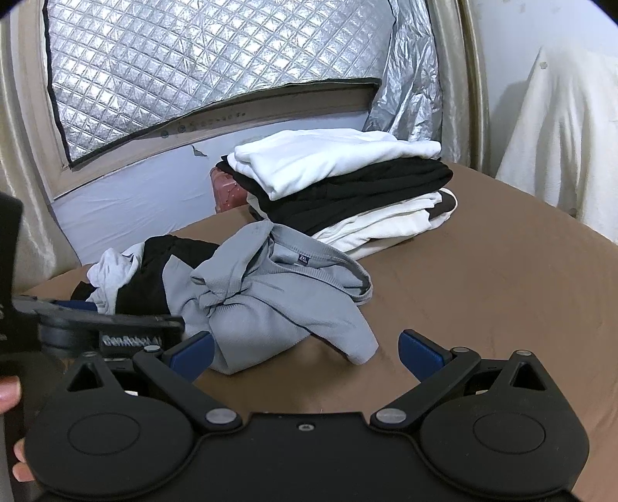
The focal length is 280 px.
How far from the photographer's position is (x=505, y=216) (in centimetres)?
57.2

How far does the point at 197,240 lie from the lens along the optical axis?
59.6 centimetres

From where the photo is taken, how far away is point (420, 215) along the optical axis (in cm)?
47.2

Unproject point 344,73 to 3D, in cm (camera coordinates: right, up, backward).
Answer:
(12.6, 68.1, -82.2)

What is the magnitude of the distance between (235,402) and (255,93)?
0.930m

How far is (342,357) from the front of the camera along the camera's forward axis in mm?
345

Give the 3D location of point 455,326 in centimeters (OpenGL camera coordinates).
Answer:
(20.1, -7.7, -35.2)

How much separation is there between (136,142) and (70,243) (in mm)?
495

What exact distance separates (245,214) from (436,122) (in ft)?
3.292

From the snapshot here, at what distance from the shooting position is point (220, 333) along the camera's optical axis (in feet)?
1.210

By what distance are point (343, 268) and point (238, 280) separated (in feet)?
0.460

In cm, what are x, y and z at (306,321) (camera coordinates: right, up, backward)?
(-0.2, -6.3, -34.6)

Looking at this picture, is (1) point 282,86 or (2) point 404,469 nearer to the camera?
(2) point 404,469

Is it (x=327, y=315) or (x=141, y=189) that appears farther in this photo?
(x=141, y=189)

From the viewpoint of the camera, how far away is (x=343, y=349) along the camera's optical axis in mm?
326

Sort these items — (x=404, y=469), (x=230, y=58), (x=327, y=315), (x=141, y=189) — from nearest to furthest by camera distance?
(x=404, y=469) → (x=327, y=315) → (x=230, y=58) → (x=141, y=189)

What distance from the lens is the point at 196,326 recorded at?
0.400m

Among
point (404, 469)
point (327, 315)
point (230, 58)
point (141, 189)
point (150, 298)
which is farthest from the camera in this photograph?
point (141, 189)

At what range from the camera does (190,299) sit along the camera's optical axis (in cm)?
43.8

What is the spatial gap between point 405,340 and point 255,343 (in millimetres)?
270

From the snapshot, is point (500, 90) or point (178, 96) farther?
point (500, 90)

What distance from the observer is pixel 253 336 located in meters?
0.361

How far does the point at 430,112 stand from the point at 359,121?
1.109ft
